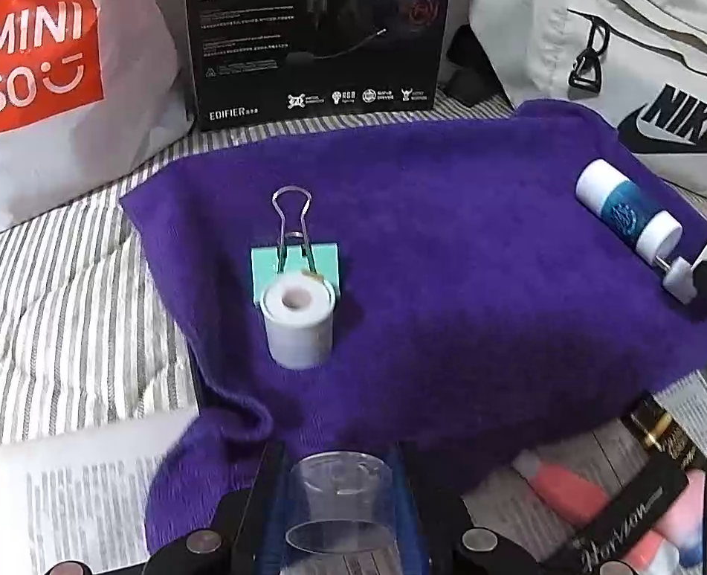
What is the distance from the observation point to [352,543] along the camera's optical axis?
0.353 ft

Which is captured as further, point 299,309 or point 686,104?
point 686,104

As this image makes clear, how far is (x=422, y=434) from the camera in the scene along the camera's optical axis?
0.566 feet

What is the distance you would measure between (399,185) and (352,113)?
12.8 cm

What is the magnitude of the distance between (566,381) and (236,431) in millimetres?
147

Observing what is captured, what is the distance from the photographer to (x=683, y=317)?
8.91 inches

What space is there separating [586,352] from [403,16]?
0.945 ft

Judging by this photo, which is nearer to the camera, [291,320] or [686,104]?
[291,320]

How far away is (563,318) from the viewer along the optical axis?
220 mm

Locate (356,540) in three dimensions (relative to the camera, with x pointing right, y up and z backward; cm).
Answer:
(0.1, -6.6, -10.7)

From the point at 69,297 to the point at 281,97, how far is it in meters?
0.23

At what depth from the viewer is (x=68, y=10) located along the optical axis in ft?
0.58

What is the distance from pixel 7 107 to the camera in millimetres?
197

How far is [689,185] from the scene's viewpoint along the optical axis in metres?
0.35

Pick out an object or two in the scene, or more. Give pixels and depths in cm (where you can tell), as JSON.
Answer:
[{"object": "clear plastic cup", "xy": [340, 506]}, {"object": "tape roll", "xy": [299, 322], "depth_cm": 17.4}]

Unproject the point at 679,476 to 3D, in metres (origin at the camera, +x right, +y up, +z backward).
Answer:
(0.127, -0.068, -0.132)

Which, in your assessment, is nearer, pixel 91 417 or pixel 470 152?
pixel 91 417

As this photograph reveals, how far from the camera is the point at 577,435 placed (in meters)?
0.18
